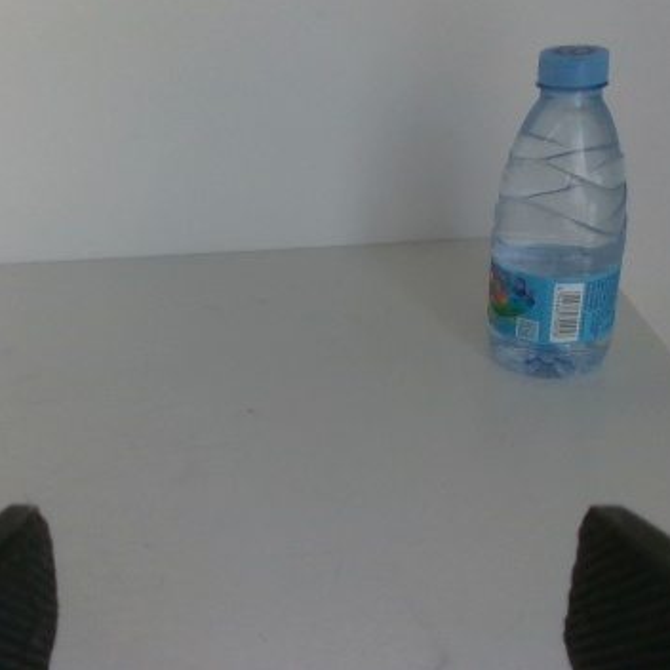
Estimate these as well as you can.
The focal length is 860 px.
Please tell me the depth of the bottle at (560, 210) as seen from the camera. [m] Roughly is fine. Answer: From the viewpoint of this photo, the bottle at (560, 210) is 0.42 m away.
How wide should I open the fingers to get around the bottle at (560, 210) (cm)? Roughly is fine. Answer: The real-world width of the bottle at (560, 210) is close to 6 cm.
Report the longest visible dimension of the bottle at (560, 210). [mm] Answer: Measured end to end, the bottle at (560, 210) is approximately 164 mm.
